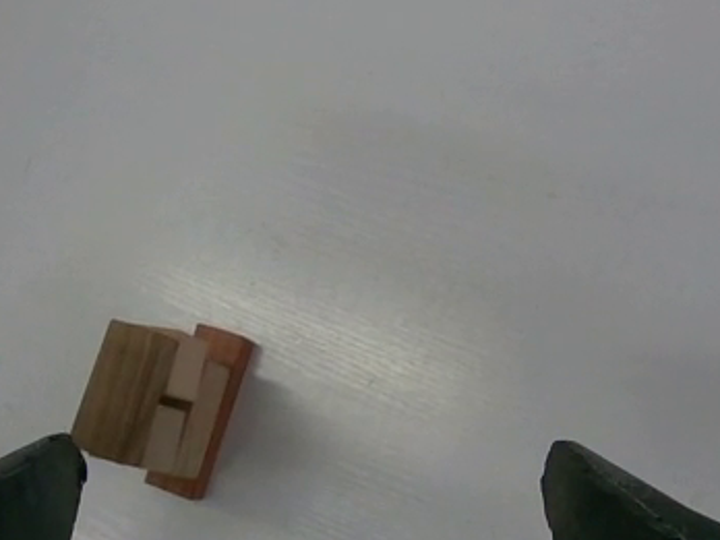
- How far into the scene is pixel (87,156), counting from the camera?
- 502 mm.
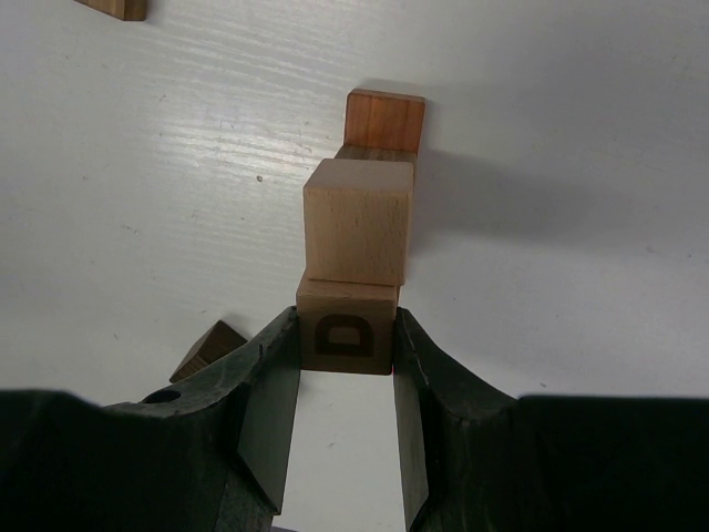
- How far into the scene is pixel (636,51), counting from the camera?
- 158 mm.
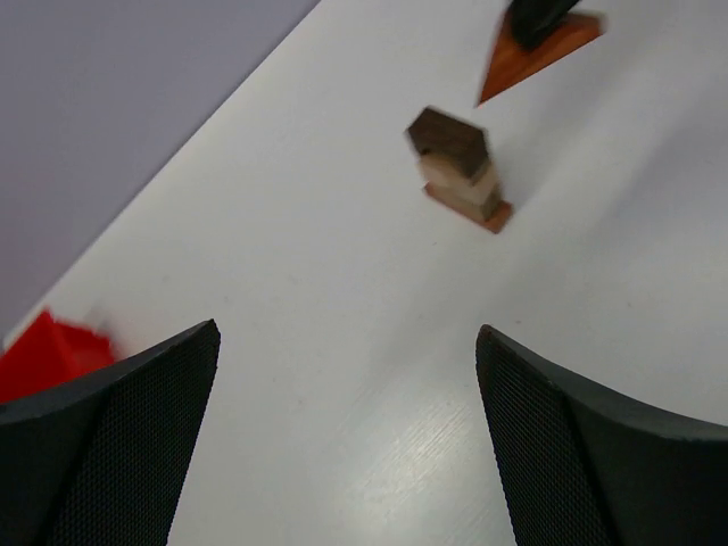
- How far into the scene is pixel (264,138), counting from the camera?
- 599 mm.
